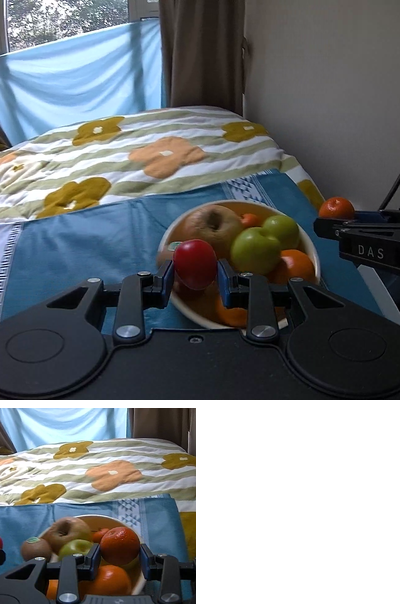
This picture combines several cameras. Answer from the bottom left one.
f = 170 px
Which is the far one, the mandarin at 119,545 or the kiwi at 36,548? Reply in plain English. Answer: Of the mandarin at 119,545 and the kiwi at 36,548, the more distant from the viewpoint is the kiwi.
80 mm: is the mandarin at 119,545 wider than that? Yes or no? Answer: no
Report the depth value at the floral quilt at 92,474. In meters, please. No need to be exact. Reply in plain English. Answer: In this image, the depth of the floral quilt at 92,474 is roughly 0.89 m.
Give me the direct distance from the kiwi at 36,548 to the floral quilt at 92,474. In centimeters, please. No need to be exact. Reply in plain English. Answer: Between the kiwi at 36,548 and the floral quilt at 92,474, the distance is 69 cm.
